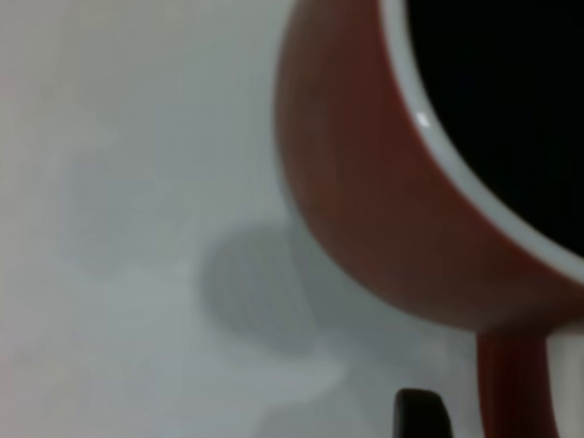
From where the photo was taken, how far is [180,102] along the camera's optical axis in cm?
18.3

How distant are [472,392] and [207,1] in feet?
0.402

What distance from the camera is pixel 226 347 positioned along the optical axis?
0.594 feet

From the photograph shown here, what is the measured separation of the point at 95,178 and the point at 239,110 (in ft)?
0.131

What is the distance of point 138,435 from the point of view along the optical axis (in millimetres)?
177

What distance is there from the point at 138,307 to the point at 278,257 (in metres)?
0.037

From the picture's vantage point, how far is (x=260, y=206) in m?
0.185

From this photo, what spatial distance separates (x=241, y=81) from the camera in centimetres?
18.6

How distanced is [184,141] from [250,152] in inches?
0.66

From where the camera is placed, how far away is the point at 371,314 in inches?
7.36

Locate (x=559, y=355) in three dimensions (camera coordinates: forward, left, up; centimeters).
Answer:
(19.3, -7.2, -3.7)

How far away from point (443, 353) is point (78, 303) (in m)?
0.094

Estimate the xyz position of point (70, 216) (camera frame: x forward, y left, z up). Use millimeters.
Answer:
(178, 54, 1)

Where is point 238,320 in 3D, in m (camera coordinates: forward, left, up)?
(0.182, 0.014, -0.026)

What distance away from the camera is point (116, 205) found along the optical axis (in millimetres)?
180

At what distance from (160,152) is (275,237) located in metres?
0.036

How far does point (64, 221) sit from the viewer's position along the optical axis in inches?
6.99

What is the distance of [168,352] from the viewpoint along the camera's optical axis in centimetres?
17.9
